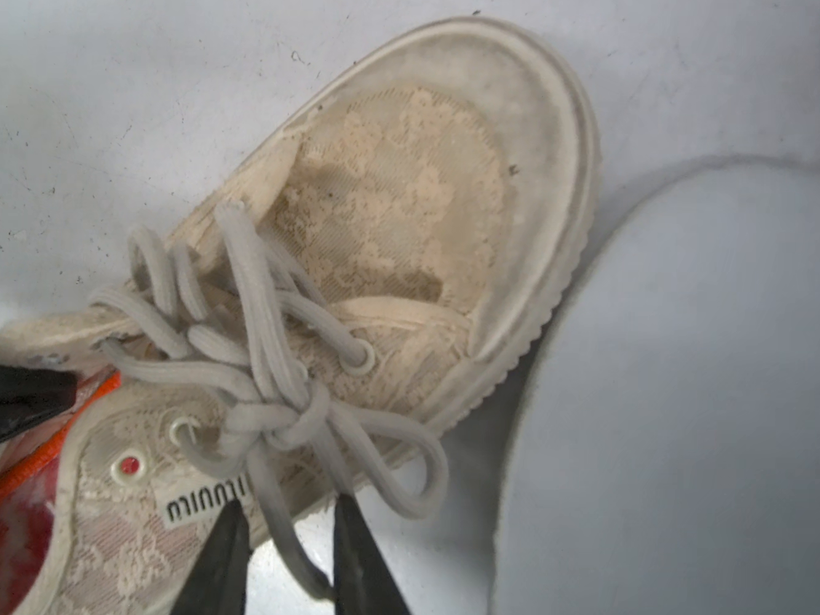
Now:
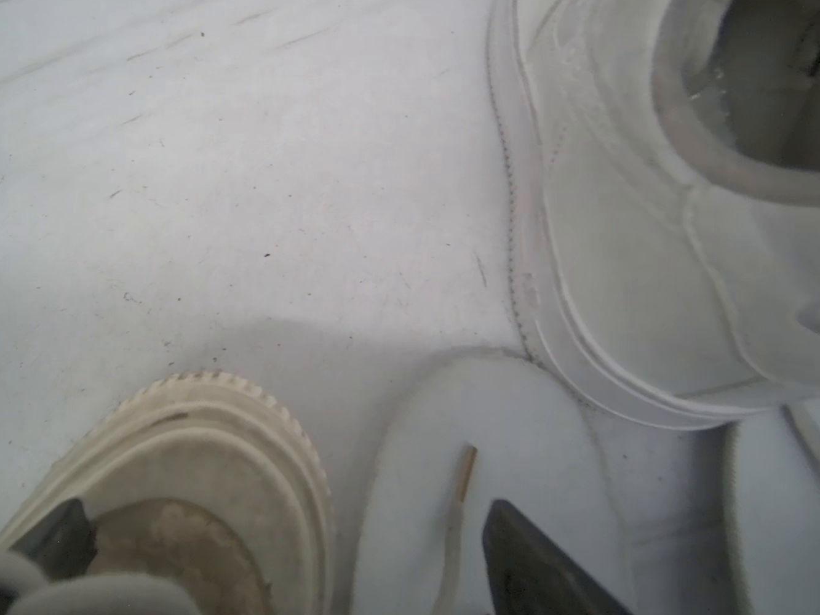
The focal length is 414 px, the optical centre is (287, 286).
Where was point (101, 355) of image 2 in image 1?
[264, 118]
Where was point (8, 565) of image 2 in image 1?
moved
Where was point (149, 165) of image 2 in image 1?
out of view
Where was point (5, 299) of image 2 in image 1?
[168, 51]
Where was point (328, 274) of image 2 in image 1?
[561, 41]
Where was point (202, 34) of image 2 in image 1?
out of view
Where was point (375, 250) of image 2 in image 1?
[642, 11]
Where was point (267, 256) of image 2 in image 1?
[476, 14]
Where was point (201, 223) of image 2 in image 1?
out of view
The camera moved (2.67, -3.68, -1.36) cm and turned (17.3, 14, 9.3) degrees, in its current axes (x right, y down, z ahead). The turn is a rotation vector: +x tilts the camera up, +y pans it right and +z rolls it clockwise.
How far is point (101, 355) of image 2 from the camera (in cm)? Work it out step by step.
Match in image 1: (264, 118)
Lens distortion: small, but non-square pixels can throw off triangulation
Depth by eye ≈ 19.4 cm
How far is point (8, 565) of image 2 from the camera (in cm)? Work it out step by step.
Match in image 1: it moved, so can't triangulate
Depth by eye ≈ 7.1 cm
